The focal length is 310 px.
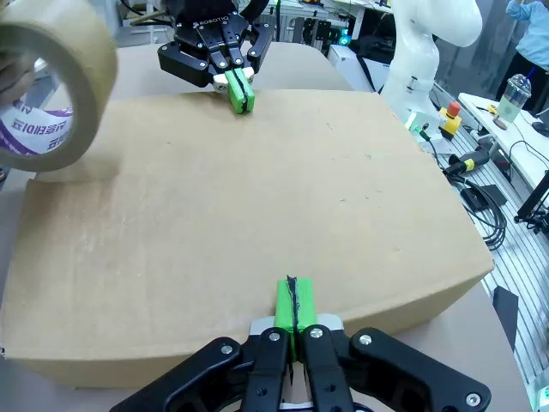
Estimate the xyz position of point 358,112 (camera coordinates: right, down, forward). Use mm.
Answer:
(79, -108, 292)

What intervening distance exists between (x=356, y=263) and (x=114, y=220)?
0.496ft

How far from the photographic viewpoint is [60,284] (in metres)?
0.14

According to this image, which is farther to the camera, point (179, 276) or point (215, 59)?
point (215, 59)

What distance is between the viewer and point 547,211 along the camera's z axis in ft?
1.90

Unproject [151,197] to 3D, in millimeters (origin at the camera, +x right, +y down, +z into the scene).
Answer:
(-82, -14, 187)

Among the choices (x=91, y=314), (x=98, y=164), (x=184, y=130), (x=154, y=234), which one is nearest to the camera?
(x=91, y=314)

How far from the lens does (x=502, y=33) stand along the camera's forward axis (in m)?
2.02

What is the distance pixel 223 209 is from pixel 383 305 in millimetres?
112

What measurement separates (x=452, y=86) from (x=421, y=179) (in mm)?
3288

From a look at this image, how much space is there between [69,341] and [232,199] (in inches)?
5.11

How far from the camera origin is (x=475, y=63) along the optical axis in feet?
8.00

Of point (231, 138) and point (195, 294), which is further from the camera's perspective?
point (231, 138)

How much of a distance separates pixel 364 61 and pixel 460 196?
1.41 metres

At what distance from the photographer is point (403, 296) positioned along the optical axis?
0.570 feet

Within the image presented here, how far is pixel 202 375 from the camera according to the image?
0.09 meters

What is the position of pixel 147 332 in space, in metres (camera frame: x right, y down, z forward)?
(-0.066, 0.056, 0.139)

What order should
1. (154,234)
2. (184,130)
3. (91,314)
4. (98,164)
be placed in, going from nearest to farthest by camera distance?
(91,314) → (154,234) → (98,164) → (184,130)

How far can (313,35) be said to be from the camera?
181.0cm

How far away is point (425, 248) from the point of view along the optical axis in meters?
0.20

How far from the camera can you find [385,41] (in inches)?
69.59

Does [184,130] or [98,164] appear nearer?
[98,164]

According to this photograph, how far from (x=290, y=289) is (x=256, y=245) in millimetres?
42
